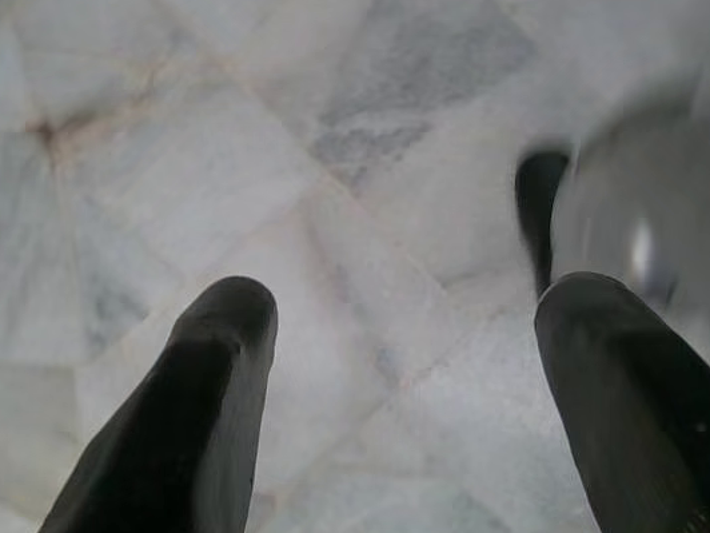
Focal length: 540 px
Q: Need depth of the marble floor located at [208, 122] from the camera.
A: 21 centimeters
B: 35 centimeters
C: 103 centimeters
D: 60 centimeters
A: D: 60 centimeters
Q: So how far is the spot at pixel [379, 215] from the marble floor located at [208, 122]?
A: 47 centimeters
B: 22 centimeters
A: B: 22 centimeters
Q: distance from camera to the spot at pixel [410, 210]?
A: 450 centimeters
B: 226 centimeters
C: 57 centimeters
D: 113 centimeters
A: C: 57 centimeters
